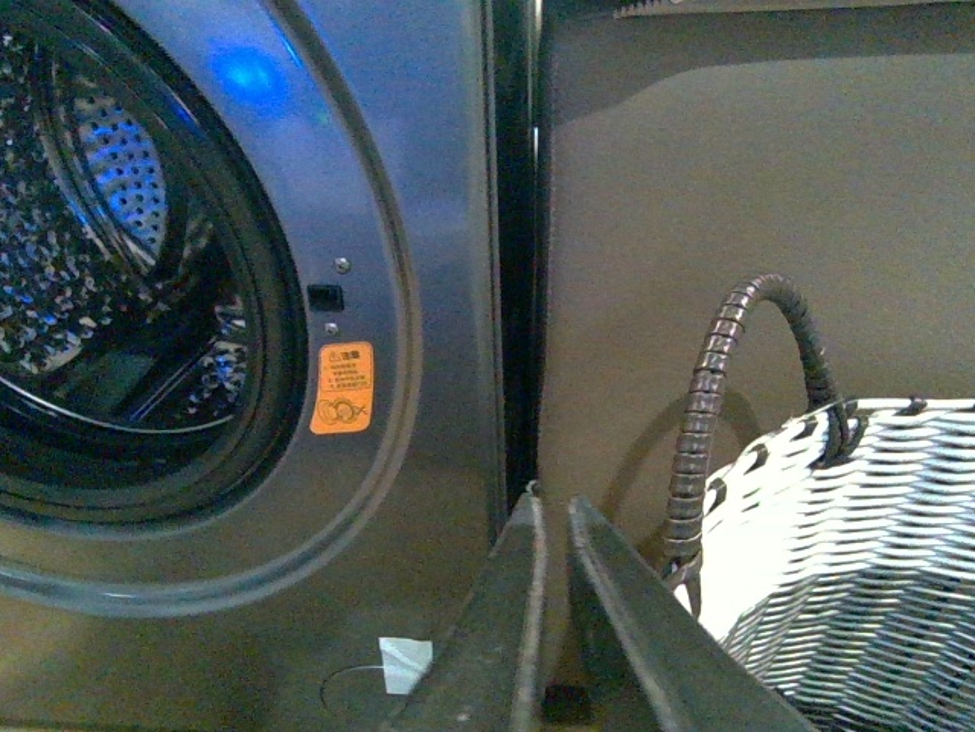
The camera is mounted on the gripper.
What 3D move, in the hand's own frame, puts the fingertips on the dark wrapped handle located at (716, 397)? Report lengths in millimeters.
The fingertips will meet the dark wrapped handle located at (716, 397) after a gripper-frame move of 67 mm right, 37 mm down and 93 mm forward.
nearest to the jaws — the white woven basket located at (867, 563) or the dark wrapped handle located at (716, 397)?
Pretty sure it's the dark wrapped handle.
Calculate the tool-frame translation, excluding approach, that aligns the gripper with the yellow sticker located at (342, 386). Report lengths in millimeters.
In the tool frame, pointing the fingers straight at the yellow sticker located at (342, 386) calls for a shift of 92 mm left and 109 mm down.
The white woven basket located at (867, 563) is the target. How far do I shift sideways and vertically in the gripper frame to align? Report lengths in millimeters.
In the end effector's frame, pointing the fingers straight at the white woven basket located at (867, 563) calls for a shift of 216 mm right and 205 mm down.
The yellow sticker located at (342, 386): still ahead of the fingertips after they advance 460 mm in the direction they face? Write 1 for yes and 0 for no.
0
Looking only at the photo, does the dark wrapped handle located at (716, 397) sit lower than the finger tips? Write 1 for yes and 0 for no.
0.
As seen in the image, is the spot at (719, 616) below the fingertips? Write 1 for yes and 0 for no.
1.
